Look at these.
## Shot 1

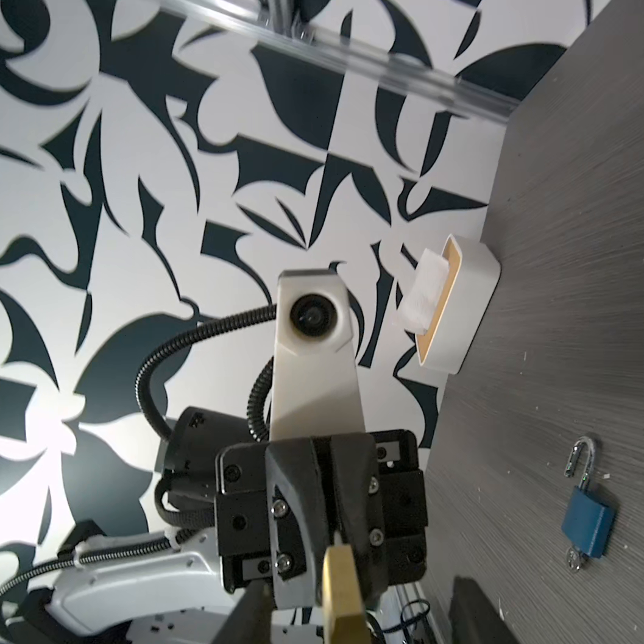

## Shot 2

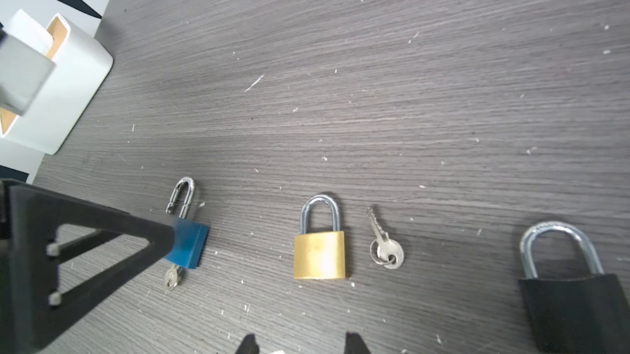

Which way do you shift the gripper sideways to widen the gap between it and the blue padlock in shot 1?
left

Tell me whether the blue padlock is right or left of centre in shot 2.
left

